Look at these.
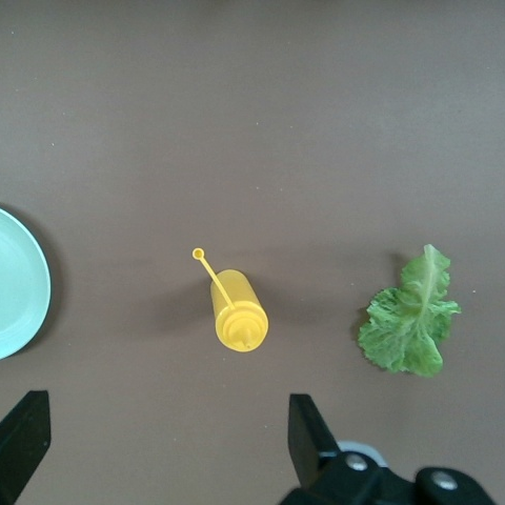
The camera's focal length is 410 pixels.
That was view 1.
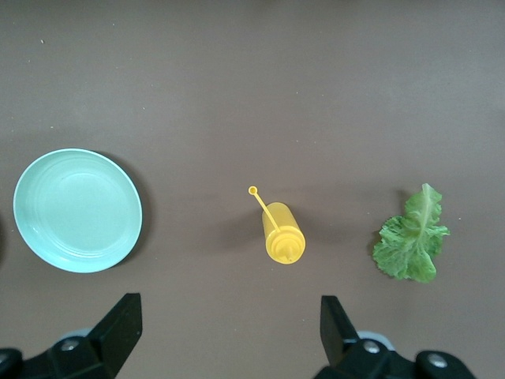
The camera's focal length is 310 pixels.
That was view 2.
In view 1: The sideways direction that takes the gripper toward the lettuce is right.
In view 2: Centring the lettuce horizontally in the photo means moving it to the left.
